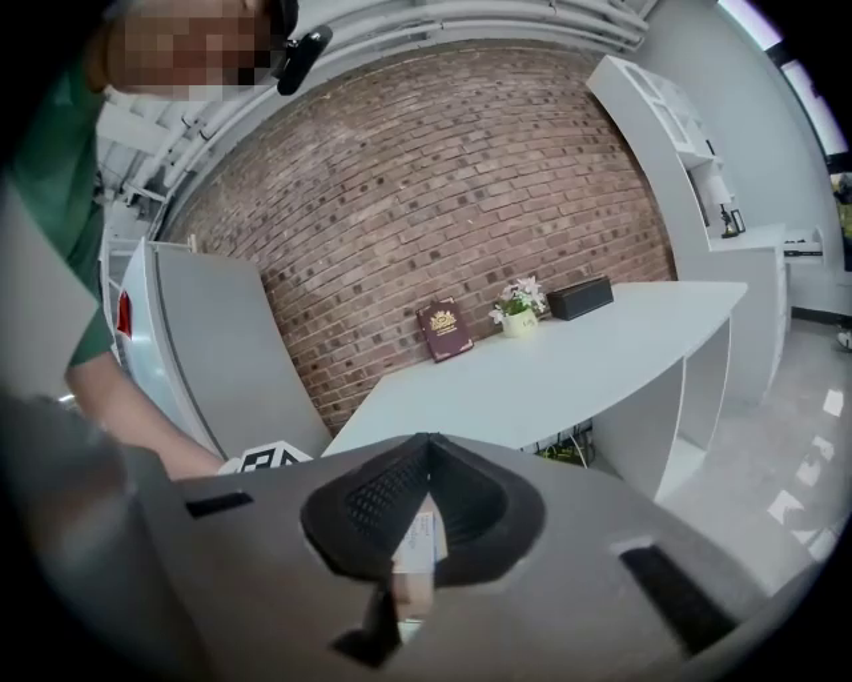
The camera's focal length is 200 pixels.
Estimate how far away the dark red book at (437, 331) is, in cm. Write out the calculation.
Real size ≈ 15.7 cm
Edges: (424, 337), (462, 321)
Apparent size = √((462 − 424)² + (337 − 321)²) = 41 px
Distance = focal length × real size ÷ apparent size = 200 × 15.7 ÷ 41 = 76.6 cm
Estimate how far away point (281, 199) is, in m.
0.783
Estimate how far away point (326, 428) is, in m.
0.891
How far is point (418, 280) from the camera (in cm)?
82.1
